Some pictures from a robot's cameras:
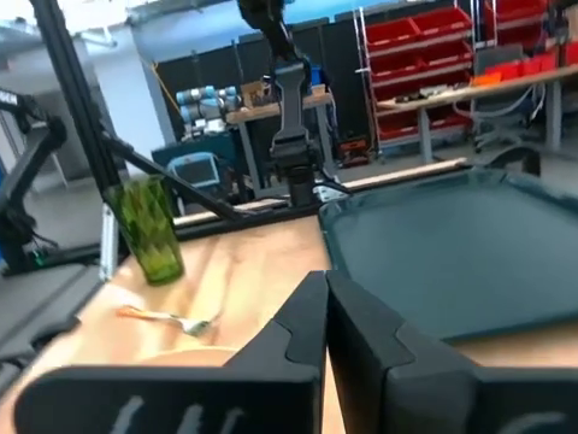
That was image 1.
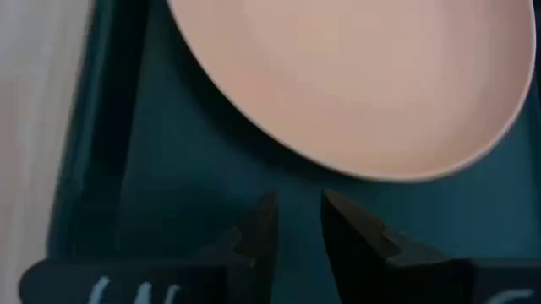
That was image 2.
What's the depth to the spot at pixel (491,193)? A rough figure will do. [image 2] 191 mm
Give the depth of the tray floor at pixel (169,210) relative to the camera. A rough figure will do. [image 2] 135 mm
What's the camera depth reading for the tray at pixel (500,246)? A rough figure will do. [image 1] 466 mm
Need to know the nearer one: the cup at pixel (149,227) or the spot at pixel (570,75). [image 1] The cup at pixel (149,227)
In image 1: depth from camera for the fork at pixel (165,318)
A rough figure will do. 475 mm
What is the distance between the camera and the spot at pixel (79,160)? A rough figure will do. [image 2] 116 mm
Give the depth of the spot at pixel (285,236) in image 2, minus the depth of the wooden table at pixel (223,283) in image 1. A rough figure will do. -385 mm
